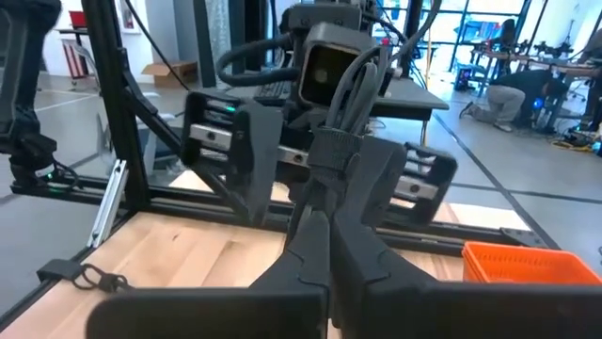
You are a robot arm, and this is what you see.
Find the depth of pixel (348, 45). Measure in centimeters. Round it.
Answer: 19 cm
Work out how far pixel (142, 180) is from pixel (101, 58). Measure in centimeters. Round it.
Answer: 22 cm
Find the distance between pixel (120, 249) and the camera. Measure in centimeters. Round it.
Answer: 49 cm
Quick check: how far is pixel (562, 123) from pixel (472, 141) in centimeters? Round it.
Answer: 145 cm
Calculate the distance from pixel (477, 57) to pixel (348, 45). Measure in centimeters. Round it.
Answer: 553 cm
